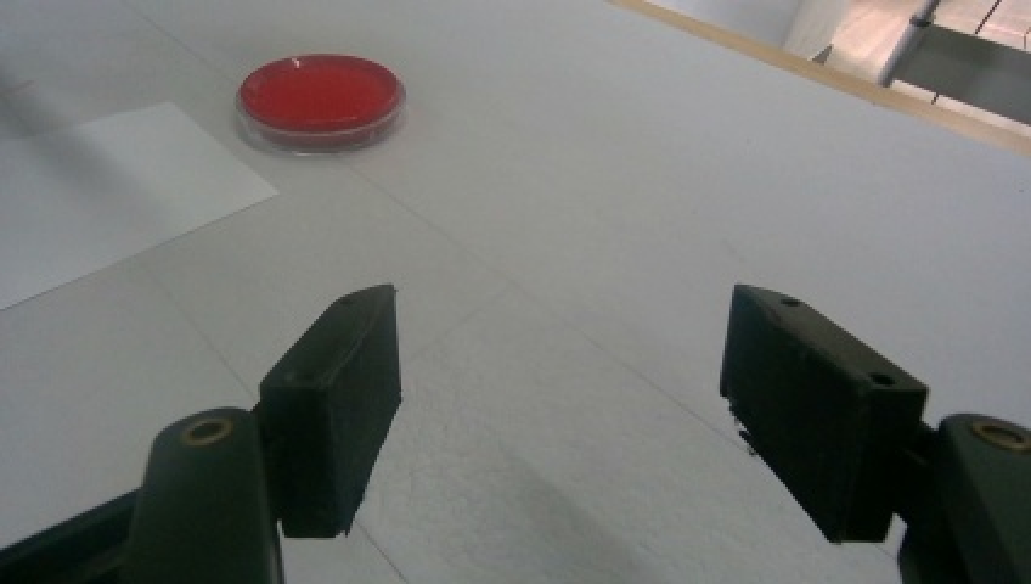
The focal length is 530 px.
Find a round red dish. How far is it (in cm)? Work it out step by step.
Position in the image: (319, 103)
Endpoints: (239, 102), (402, 102)
Size in pixels = 402 - 239 = 163 px
Real size ≈ 7.5 cm
Depth = focal length * real size / size in pixels = 530 * 7.5 / 163 = 24.4 cm
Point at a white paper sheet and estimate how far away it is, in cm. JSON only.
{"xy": [115, 183], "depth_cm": 21.6}
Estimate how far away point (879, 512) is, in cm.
6.9
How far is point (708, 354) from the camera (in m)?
0.182
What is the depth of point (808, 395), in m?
0.074
